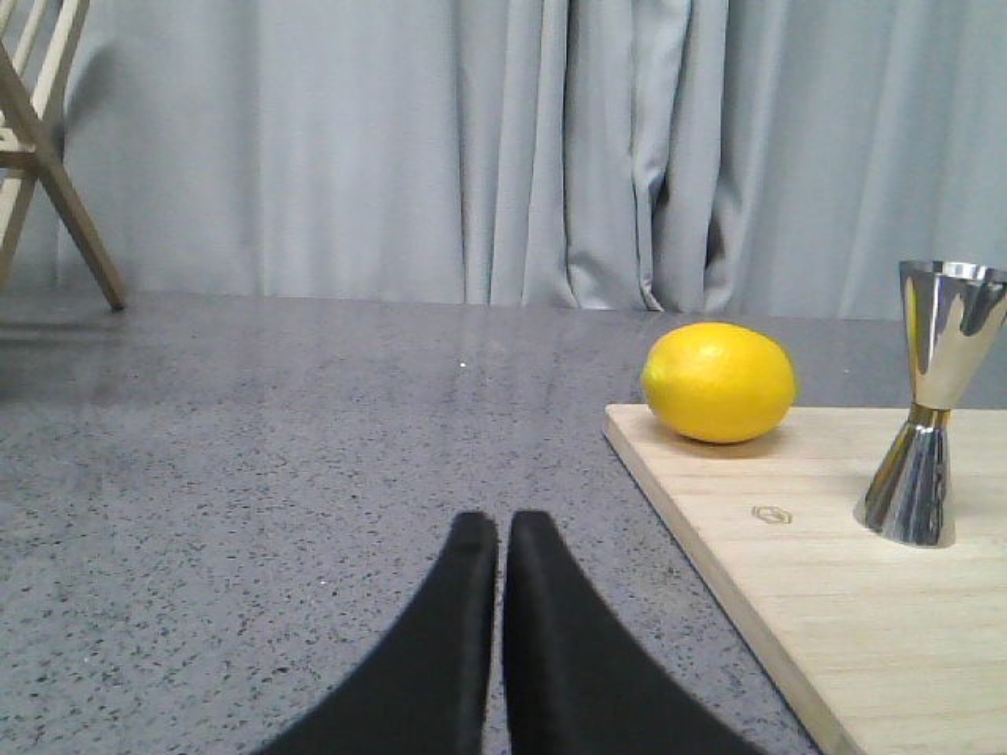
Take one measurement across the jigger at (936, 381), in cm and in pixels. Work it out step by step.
Real size ≈ 12.2 cm
Opposite edges: (906, 545), (958, 263)
Size in pixels = √((958 − 906)² + (545 − 263)²) = 287 px
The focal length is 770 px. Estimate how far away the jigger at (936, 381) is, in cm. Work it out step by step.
Depth = focal length × real size / size in pixels = 770 × 12.2 / 287 = 32.7 cm
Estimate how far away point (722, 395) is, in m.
0.384
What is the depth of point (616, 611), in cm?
30.2
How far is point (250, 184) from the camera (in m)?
0.736
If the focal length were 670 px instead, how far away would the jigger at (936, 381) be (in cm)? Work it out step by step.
Depth = focal length × real size / size in pixels = 670 × 12.2 / 287 = 28.5 cm
